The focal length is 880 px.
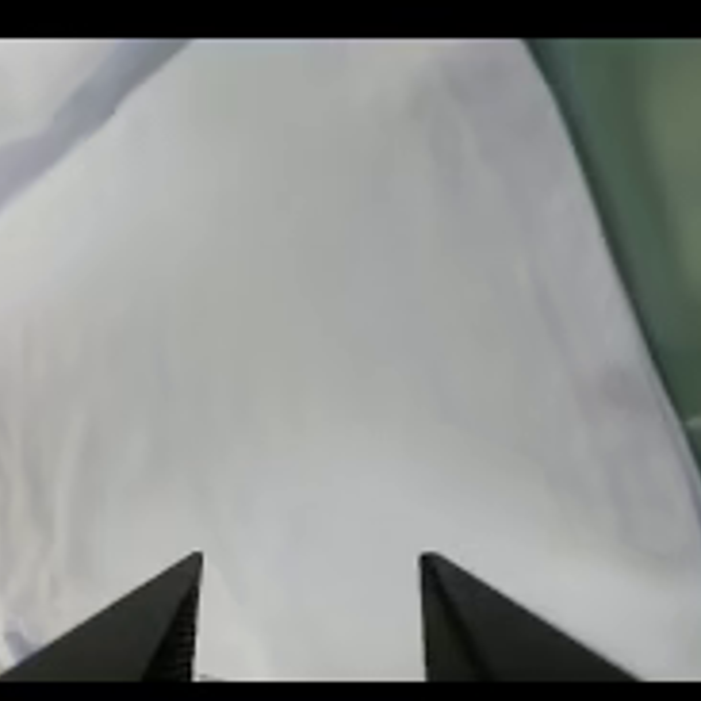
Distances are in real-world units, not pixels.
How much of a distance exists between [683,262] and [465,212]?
0.142 feet

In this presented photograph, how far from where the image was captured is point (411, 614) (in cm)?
23.4

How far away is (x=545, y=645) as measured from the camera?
0.468 feet

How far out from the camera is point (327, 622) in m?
0.266

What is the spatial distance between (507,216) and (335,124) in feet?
0.149

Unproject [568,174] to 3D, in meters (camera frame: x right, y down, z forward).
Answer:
(0.037, -0.030, 0.153)

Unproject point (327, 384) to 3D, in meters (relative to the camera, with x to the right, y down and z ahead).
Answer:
(-0.006, 0.009, 0.223)

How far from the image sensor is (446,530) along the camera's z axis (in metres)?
0.211

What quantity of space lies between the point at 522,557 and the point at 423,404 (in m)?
0.041

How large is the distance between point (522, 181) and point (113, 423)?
0.678 ft

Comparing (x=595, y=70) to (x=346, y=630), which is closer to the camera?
(x=595, y=70)

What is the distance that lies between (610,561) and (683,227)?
0.236 ft

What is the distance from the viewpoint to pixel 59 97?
0.862 feet

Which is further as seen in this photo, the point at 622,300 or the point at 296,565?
the point at 296,565

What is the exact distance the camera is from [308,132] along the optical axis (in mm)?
194

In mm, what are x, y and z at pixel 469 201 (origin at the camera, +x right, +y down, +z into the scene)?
(22, -28, 170)

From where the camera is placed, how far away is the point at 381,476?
0.221m

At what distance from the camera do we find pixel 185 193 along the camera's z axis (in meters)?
0.235

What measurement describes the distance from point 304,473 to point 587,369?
103 millimetres

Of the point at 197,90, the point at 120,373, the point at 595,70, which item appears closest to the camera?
the point at 595,70

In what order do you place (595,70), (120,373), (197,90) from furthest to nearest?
1. (120,373)
2. (197,90)
3. (595,70)

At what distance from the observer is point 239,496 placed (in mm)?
275

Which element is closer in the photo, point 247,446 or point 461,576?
point 461,576
